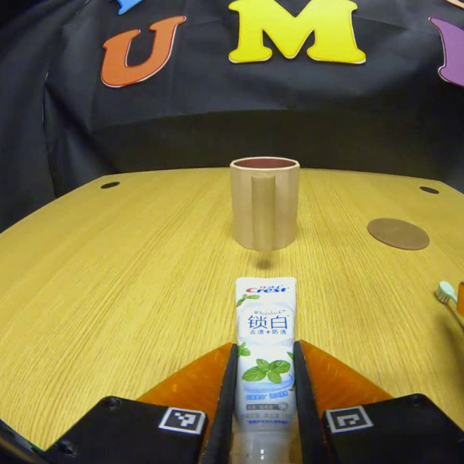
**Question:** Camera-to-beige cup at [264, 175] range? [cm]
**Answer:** 20.0 centimetres.

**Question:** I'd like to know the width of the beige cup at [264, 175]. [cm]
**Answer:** 6.6 centimetres.

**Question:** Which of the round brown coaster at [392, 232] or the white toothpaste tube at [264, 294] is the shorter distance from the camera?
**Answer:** The white toothpaste tube.

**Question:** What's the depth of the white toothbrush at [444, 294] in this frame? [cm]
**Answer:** 17.8 centimetres.

